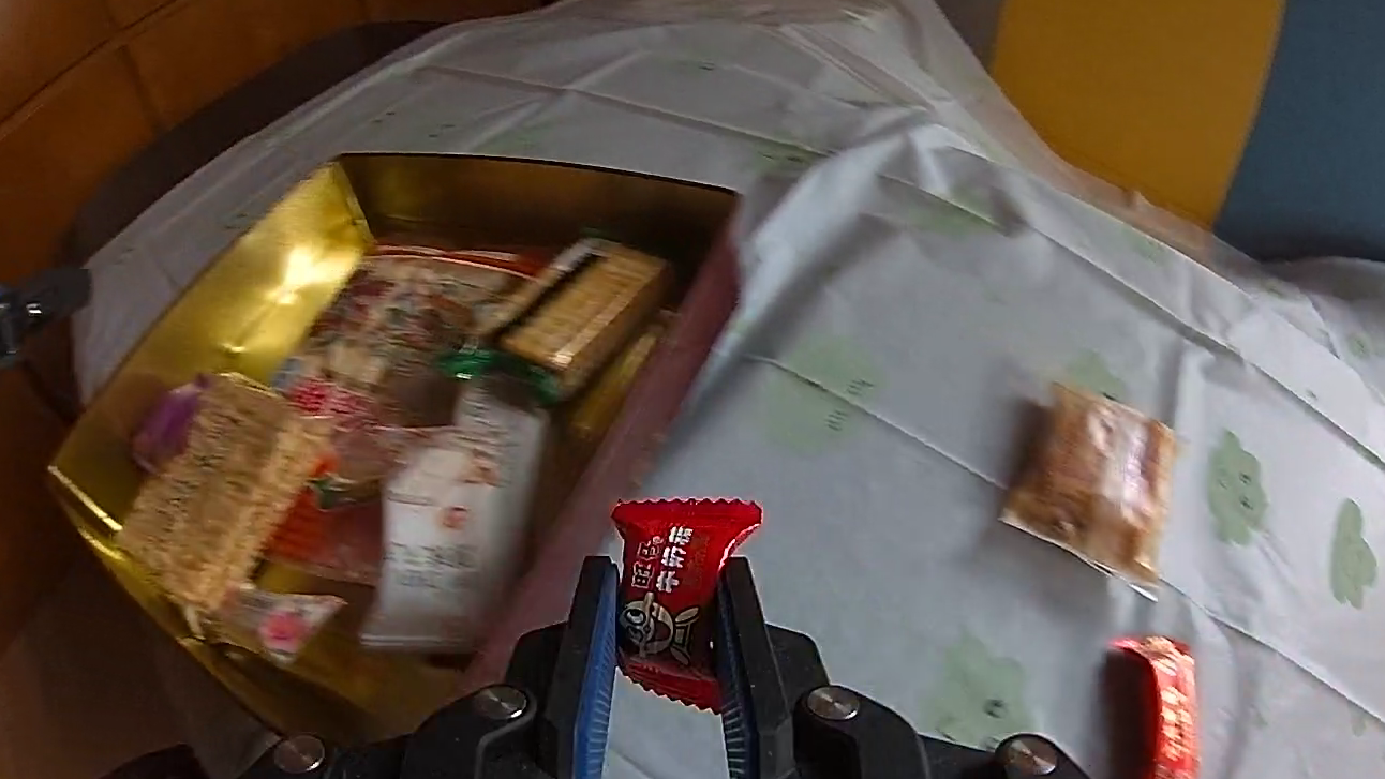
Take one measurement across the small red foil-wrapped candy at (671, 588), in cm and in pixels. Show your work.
Real size ≈ 3.6 cm
Opposite edges: (651, 692), (690, 498)
Size in the image = √((690 - 651)² + (692 - 498)²) = 198 px
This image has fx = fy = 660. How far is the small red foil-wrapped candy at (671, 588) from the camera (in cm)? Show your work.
Depth = focal length · real size / size in the image = 660 · 3.6 / 198 = 12.0 cm
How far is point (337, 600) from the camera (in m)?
0.21
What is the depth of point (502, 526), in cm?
21.9
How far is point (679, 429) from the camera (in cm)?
27.1
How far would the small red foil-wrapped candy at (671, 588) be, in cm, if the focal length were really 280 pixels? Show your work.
Depth = focal length · real size / size in the image = 280 · 3.6 / 198 = 5.1 cm
